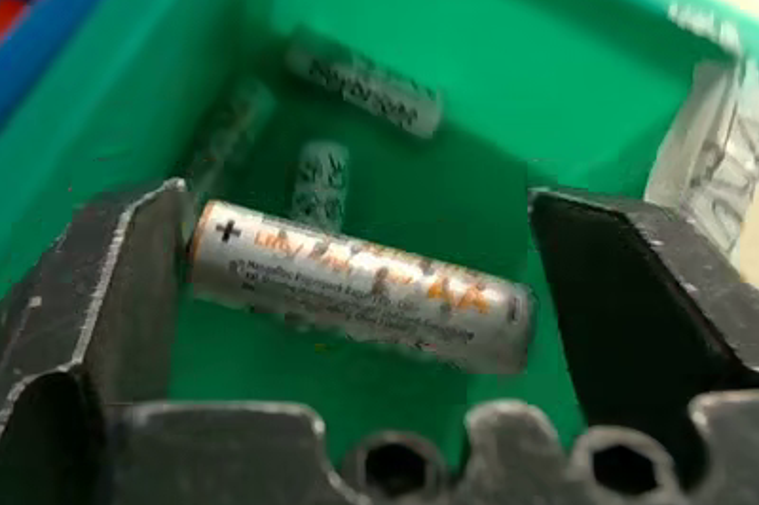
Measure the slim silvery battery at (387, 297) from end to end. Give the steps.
Physical span: about 5.1 cm
Opposite edges: (191, 244), (531, 337)
Apparent span = sqrt((531 - 191)^2 + (337 - 244)^2) = 352 px
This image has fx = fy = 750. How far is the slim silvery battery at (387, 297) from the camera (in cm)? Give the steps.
Depth = focal length * physical span / apparent span = 750 * 5.1 / 352 = 10.9 cm
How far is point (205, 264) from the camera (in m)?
0.108
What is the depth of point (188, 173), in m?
0.194
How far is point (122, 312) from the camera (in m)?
0.071
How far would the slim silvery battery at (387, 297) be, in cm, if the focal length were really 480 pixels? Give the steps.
Depth = focal length * physical span / apparent span = 480 * 5.1 / 352 = 7.0 cm
